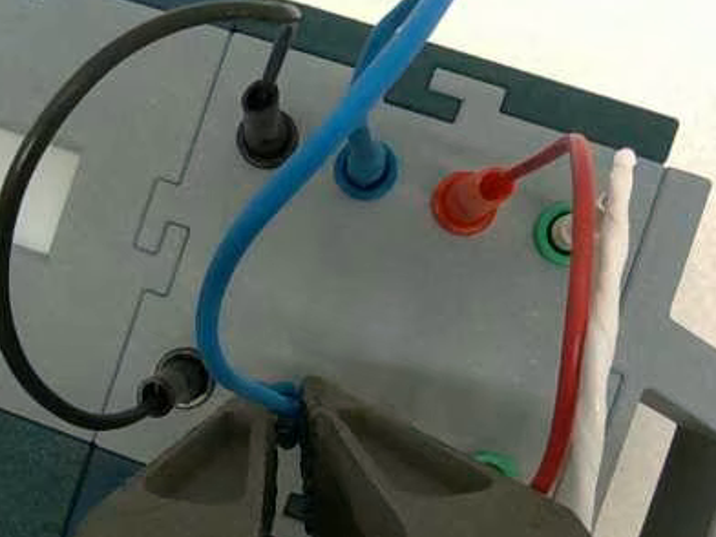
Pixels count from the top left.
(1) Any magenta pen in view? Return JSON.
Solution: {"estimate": false}
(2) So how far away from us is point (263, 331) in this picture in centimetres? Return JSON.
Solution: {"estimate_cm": 17.3}
